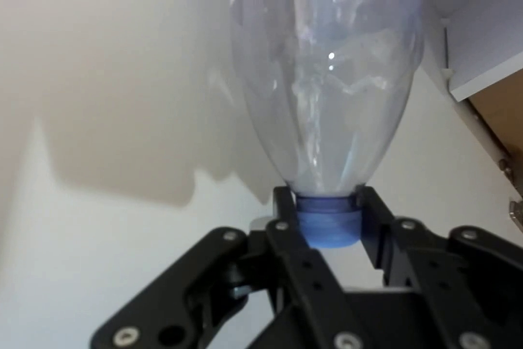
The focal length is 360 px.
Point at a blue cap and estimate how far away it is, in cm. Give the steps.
Location: (329, 214)
Endpoints: (328, 247), (329, 197)
Apparent span = √((329 − 328)² + (247 − 197)²) = 50 px
Actual span ≈ 2.2 cm
Depth = focal length × actual span ÷ apparent span = 360 × 2.2 ÷ 50 = 15.8 cm
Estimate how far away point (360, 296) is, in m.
0.093
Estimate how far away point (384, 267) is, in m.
0.136
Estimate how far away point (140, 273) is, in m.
0.152
